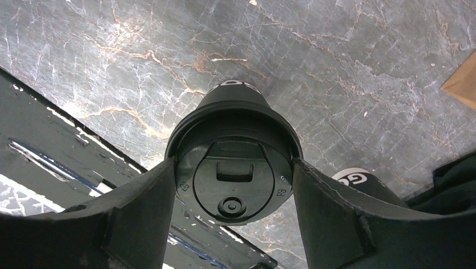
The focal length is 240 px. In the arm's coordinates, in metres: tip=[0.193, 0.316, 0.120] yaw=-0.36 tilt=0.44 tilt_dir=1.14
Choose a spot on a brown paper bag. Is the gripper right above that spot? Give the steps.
Brown paper bag: at (460, 85)
Going straight down, the gripper lands at: (234, 162)
Gap right in the image ≈ 0.221 m
Gap up in the image ≈ 0.022 m
Image right, in the arm's axes = (cos(yaw), sin(yaw)) = (cos(-0.36), sin(-0.36)) = (0.936, -0.352)
Image up, in the arm's axes = (-sin(yaw), cos(yaw)) = (0.352, 0.936)
Move = gap right × image right + gap up × image up = 0.221 × (0.936, -0.352) + 0.022 × (0.352, 0.936) = (0.215, -0.057) m
Target = tip + move = (0.193, 0.316) + (0.215, -0.057) = (0.408, 0.259) m
Length of the move = √(0.215² + (-0.057)²) = 0.222 m
Lined up (within 0.02 m)? 0.222 ≥ 0.02, so no
